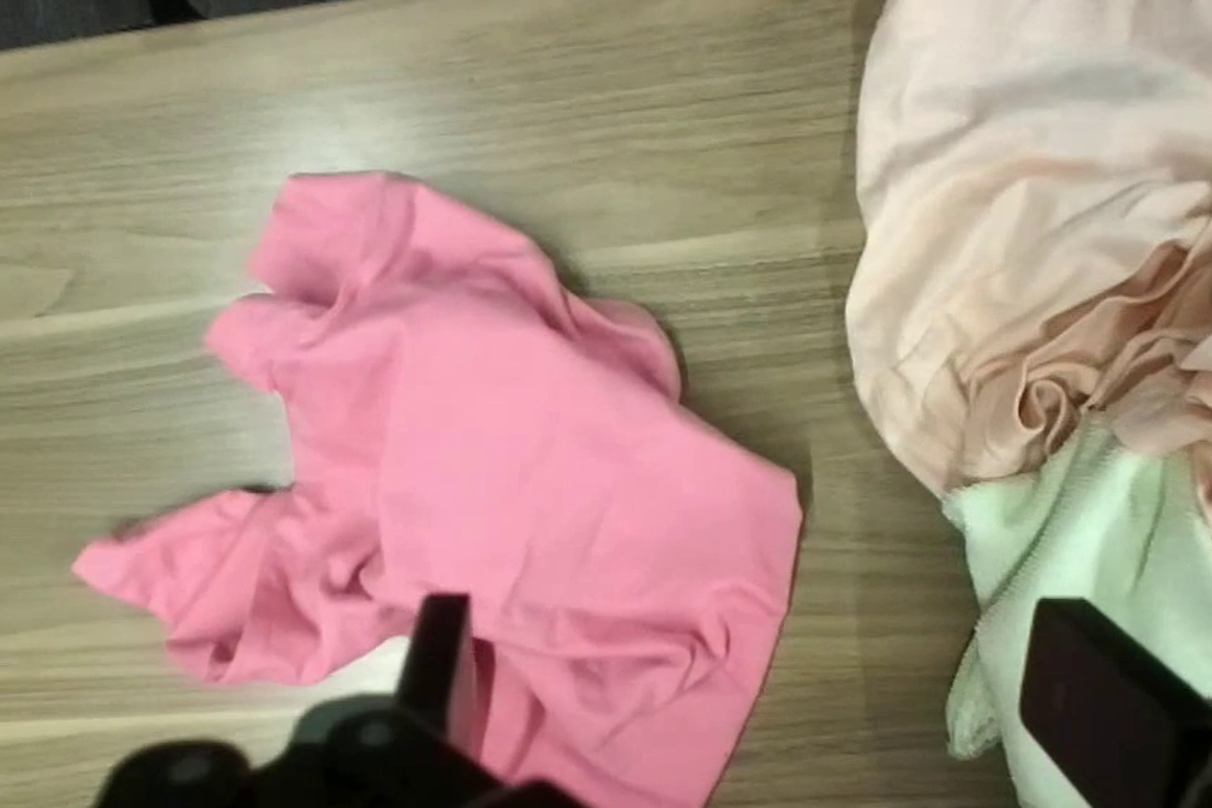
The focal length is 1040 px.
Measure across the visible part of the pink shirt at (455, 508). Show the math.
Real size ≈ 21.4 cm
Endpoints: (287, 415), (763, 680)
Apparent size = √((763 - 287)² + (680 - 415)²) = 545 px
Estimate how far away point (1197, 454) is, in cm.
33.3
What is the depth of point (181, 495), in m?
0.438
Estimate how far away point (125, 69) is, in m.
0.417
